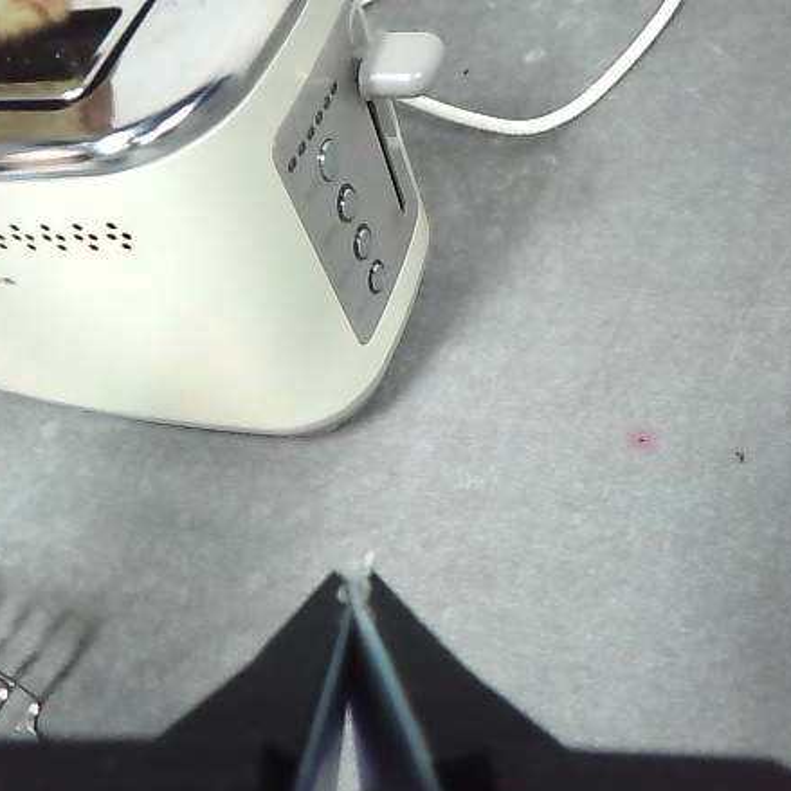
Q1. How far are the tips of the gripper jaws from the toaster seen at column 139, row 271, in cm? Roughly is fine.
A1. 18

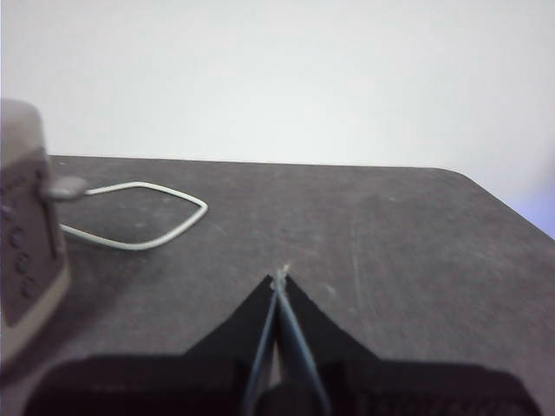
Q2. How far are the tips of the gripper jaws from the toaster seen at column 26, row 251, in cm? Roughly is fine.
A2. 23

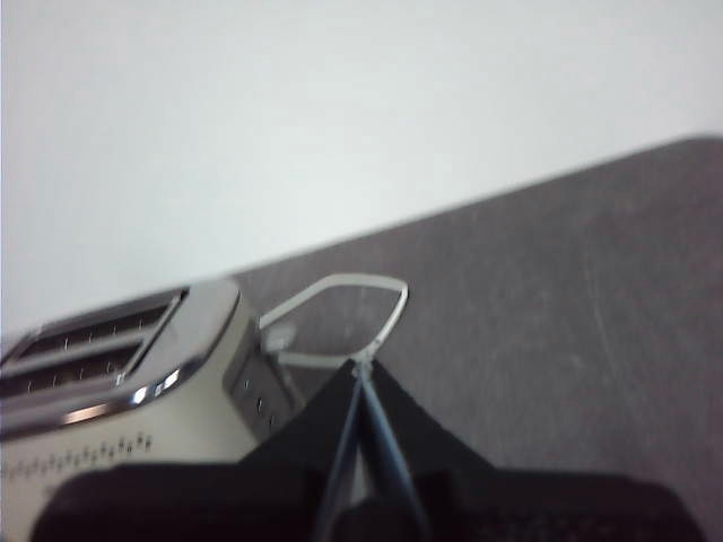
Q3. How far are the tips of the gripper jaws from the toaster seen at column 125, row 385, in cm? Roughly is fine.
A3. 24

